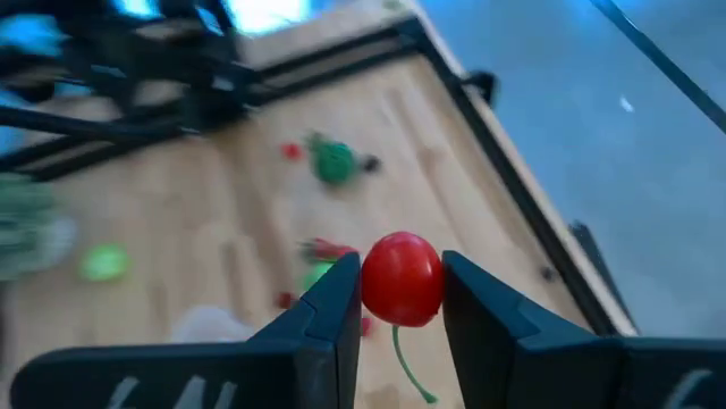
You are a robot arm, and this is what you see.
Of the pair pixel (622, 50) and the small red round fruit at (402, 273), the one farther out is pixel (622, 50).
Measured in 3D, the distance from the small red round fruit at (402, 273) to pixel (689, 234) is 160 cm.
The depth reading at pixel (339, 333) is 6 cm.
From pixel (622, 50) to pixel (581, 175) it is 65 cm.
